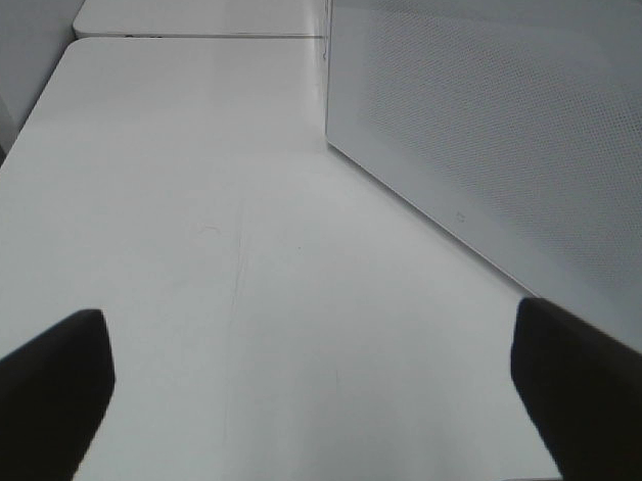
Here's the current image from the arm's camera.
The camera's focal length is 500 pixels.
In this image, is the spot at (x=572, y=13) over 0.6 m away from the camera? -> no
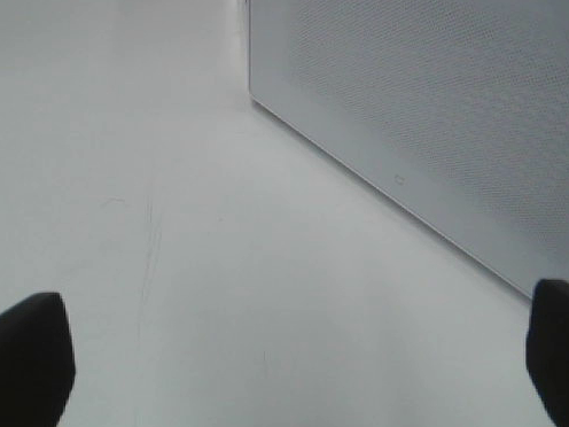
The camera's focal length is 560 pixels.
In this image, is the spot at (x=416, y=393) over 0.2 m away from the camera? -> yes
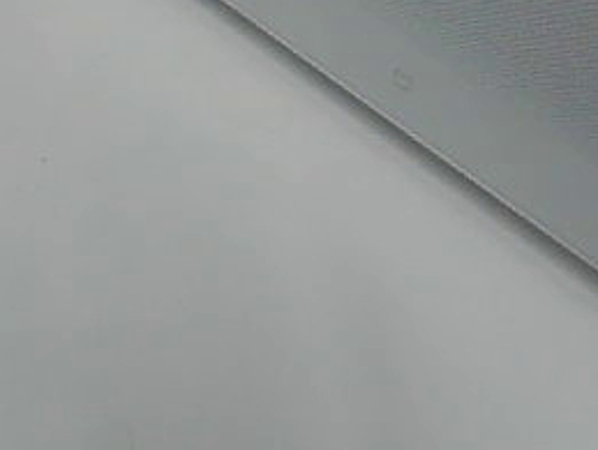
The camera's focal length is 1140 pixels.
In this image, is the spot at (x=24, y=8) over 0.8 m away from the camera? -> no
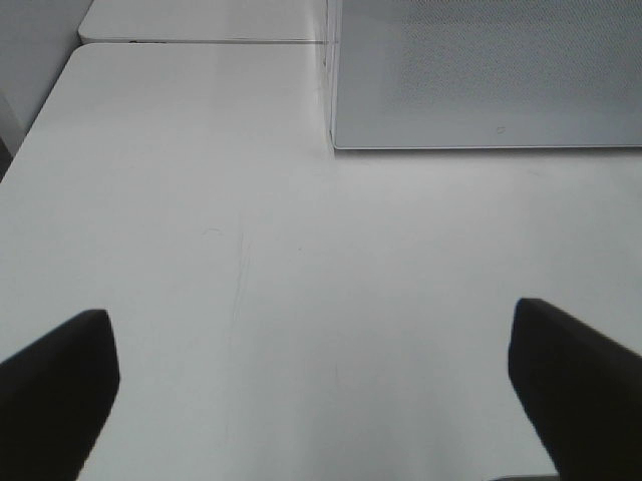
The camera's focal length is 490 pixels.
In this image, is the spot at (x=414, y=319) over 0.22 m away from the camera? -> yes
